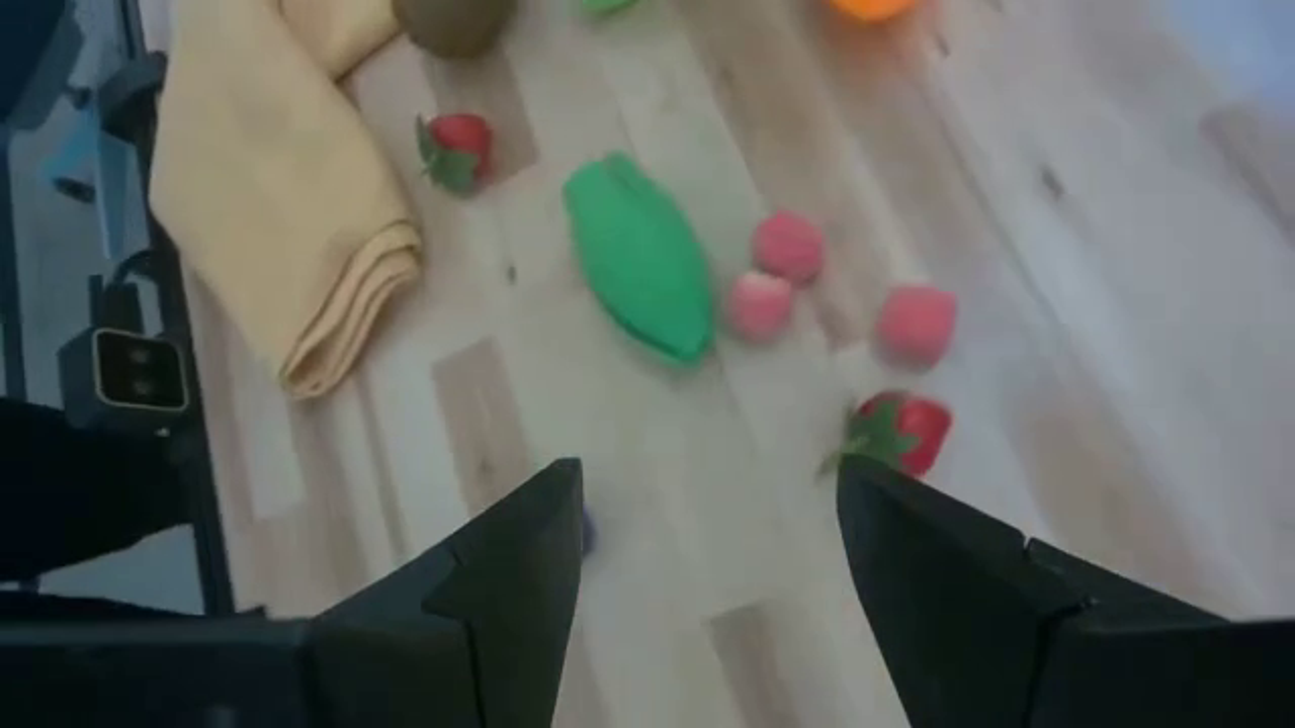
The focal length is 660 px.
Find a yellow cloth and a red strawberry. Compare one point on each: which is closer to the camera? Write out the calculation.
Yellow cloth: pixel (280, 209), depth ~ 34.7 cm
Red strawberry: pixel (456, 138), depth ~ 31.1 cm
Comparison: 31.1 < 34.7
Closer to the camera: red strawberry
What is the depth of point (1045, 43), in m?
0.264
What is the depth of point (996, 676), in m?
0.066
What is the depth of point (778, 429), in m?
0.268
